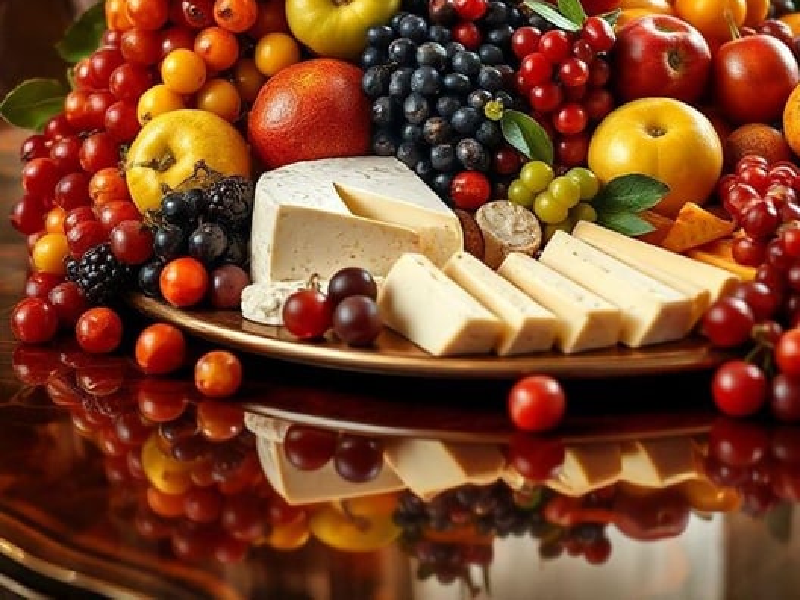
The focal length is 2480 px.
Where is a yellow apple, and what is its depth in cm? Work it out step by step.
Location: (659, 149)
Edges: (596, 128), (720, 168)
Size in pixels = sqrt((720 - 596)**2 + (168 - 128)**2) = 130 px
Real size ~ 7.7 cm
Depth = focal length * real size / size in pixels = 2480 * 7.7 / 130 = 146.9 cm
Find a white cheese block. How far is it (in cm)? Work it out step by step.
Location: (344, 218)
Edges: (252, 226), (452, 211)
Size in pixels = sqrt((452 - 252)**2 + (226 - 211)**2) = 201 px
Real size ~ 11.3 cm
Depth = focal length * real size / size in pixels = 2480 * 11.3 / 201 = 139.4 cm
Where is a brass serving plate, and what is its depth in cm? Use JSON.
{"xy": [496, 367], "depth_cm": 130.2}
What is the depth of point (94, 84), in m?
1.534
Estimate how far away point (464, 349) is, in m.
1.317
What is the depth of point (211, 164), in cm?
144.9
